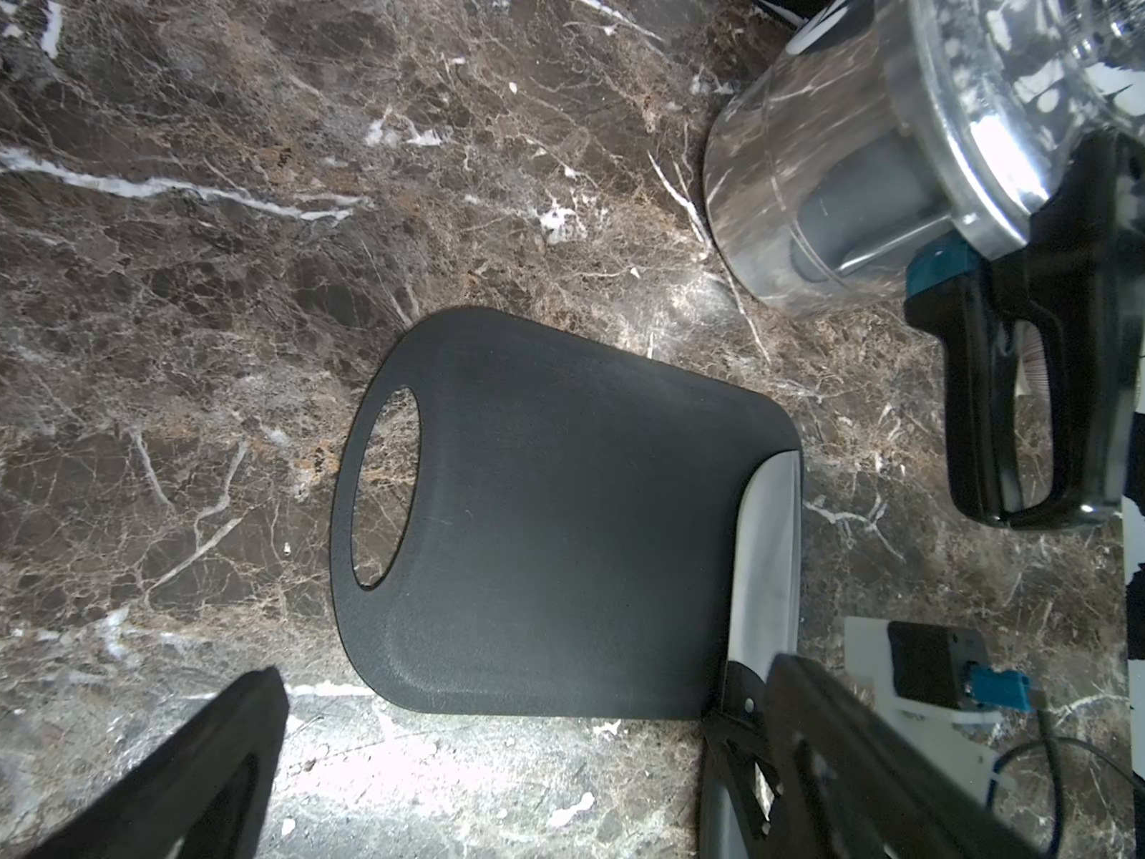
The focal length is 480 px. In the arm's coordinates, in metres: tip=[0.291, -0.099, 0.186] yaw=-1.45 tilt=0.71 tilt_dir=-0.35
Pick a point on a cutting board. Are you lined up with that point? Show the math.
Cutting board: at (549, 598)
Going straight down, the gripper lands at: (396, 571)
Error right in the picture ≈ 0.088 m
Error up in the picture ≈ -0.018 m
Picture right, in the arm's axes = (cos(yaw), sin(yaw)) = (cos(-1.45), sin(-1.45)) = (0.121, -0.993)
Picture up, in the arm's axes = (-sin(yaw), cos(yaw)) = (0.993, 0.121)
Move = error right × picture right + error up × picture up = 0.088 × (0.121, -0.993) + (-0.018) × (0.993, 0.121) = (-0.007, -0.090) m
Goal = tip + move = (0.291, -0.099) + (-0.007, -0.090) = (0.284, -0.189) m
Length of the move = √((-0.007)² + (-0.090)²) = 0.090 m
Lined up (within 0.02 m)? 0.090 ≥ 0.02, so no
